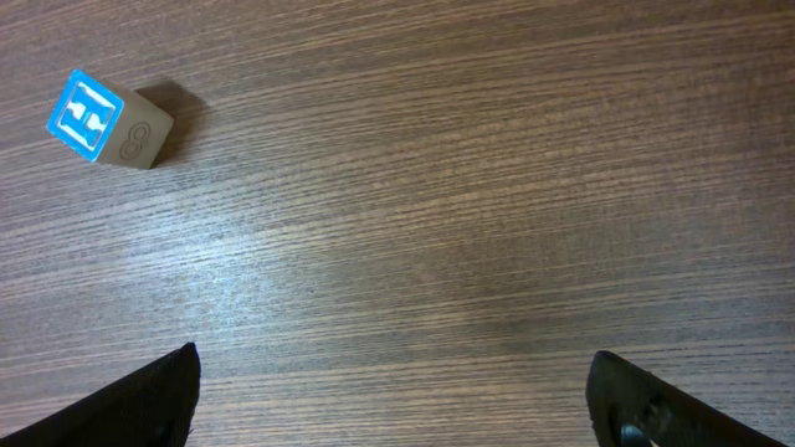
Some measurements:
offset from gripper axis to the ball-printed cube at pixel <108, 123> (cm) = 12 left, 4 up
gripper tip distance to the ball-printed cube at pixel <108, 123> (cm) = 17
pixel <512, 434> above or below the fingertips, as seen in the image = below
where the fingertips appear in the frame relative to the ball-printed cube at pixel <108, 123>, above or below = below
